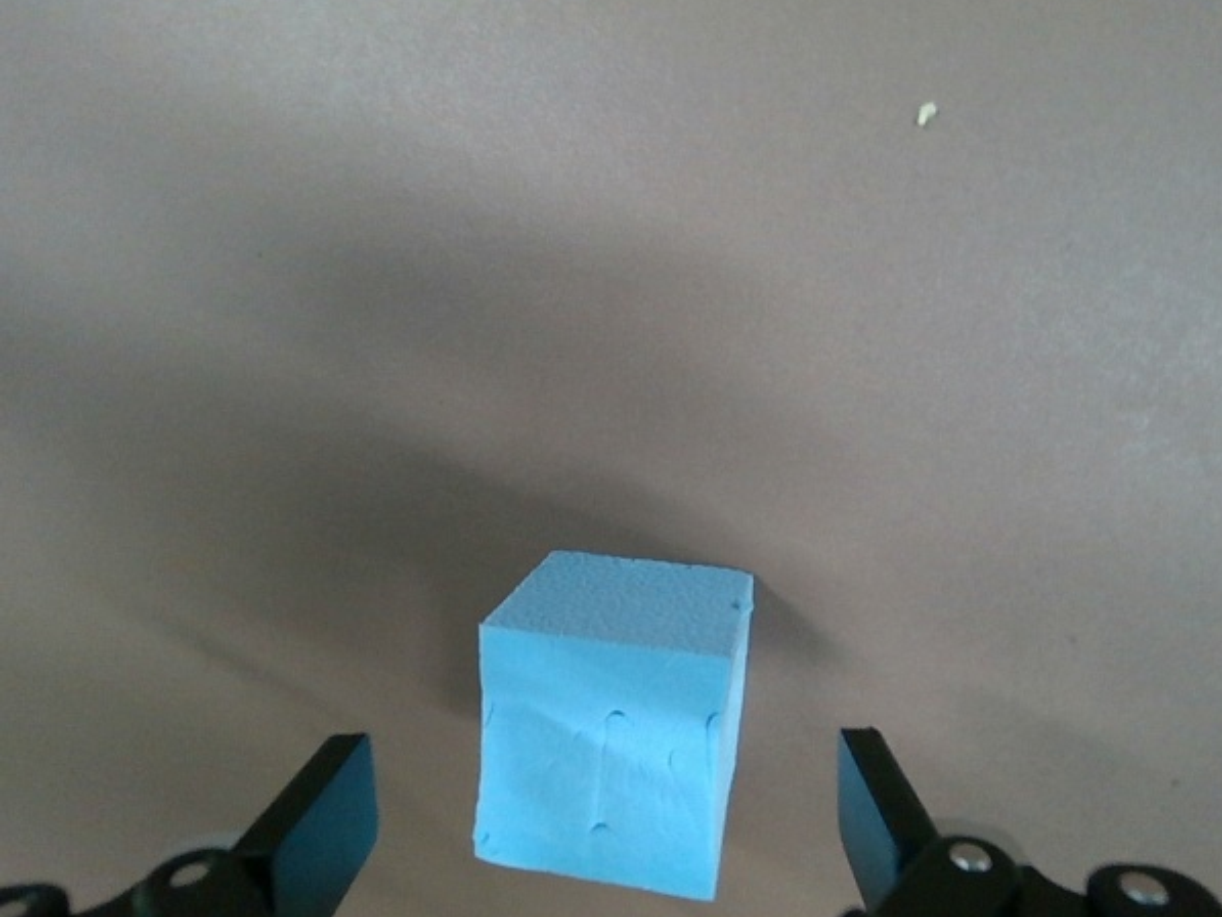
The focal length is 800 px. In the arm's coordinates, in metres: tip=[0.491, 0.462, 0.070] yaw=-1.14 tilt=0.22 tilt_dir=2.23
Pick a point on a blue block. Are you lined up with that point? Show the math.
Blue block: at (611, 656)
Where the gripper would land: (608, 752)
Error right in the picture ≈ 0.001 m
Error up in the picture ≈ 0.021 m
Picture right, in the arm's axes = (cos(yaw), sin(yaw)) = (cos(-1.14), sin(-1.14)) = (0.418, -0.909)
Picture up, in the arm's axes = (-sin(yaw), cos(yaw)) = (0.909, 0.418)
Move = error right × picture right + error up × picture up = 0.001 × (0.418, -0.909) + 0.021 × (0.909, 0.418) = (0.020, 0.008) m
Target = tip + move = (0.491, 0.462) + (0.020, 0.008) = (0.511, 0.470) m
Distance to move = √(0.020² + 0.008²) = 0.022 m
Lined up (within 0.02 m)? 0.022 ≥ 0.02, so no
